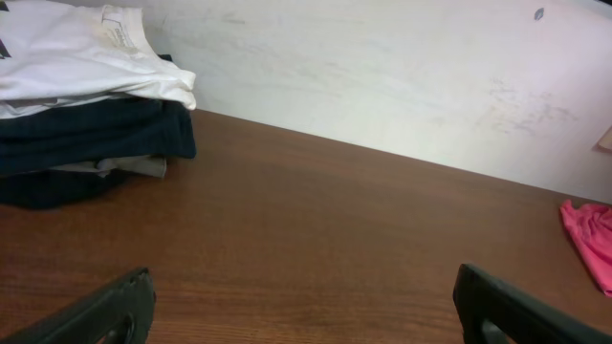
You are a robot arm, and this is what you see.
[request] Check whether the distance from the camera to the surface at [144, 62] is below 60 cm. (yes/no)
[reply] yes
[request] Is the surface at [149, 81] farther from the camera than the surface at [483, 230]? (yes/no)
[reply] no
[request] What distance separates the surface at [48, 69] from the camera? Round it.
[reply] It's about 30 cm away.
[request] Compute the depth of the surface at [198, 130] in camera coordinates. Round it.
[reply] 52 cm.
[request] In this image, which is closer: the surface at [546, 55] or the surface at [108, 181]?
[reply] The surface at [108, 181] is closer.
